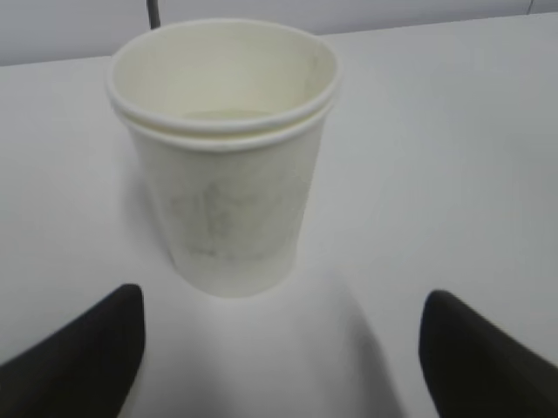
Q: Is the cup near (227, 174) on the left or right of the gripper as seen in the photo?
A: For the cup near (227, 174), it's left.
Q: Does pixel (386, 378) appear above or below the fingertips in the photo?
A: Pixel (386, 378) appears below the fingertips in the photo.
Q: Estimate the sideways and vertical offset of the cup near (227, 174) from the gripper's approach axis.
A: Move the gripper 1.6 cm left and 3.7 cm up.
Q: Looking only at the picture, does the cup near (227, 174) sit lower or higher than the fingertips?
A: In the picture, the cup near (227, 174) appears higher than the fingertips.
